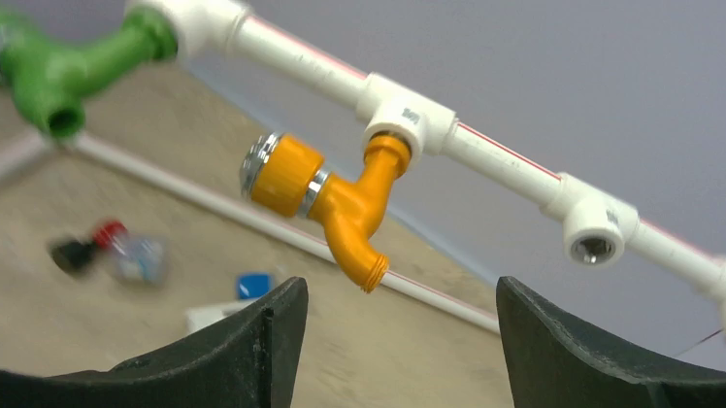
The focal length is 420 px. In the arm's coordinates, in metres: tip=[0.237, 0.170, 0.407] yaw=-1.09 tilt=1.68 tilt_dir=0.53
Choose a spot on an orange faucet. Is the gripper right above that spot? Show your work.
Orange faucet: pixel (342, 194)
Where the gripper would land: below the picture
Gap right in the picture ≈ -0.023 m
Gap up in the picture ≈ 0.063 m
Picture right, in the arm's axes = (cos(yaw), sin(yaw)) = (cos(-1.09), sin(-1.09)) = (0.462, -0.887)
Picture up, in the arm's axes = (-sin(yaw), cos(yaw)) = (0.887, 0.462)
Move = gap right * picture right + gap up * picture up = -0.023 * (0.462, -0.887) + 0.063 * (0.887, 0.462) = (0.045, 0.050) m
Target = tip + move = (0.237, 0.170) + (0.045, 0.050) = (0.282, 0.220) m
Distance to move = sqrt(0.045^2 + 0.050^2) = 0.067 m
Lined up (within 0.02 m)? 0.067 >= 0.02, so no
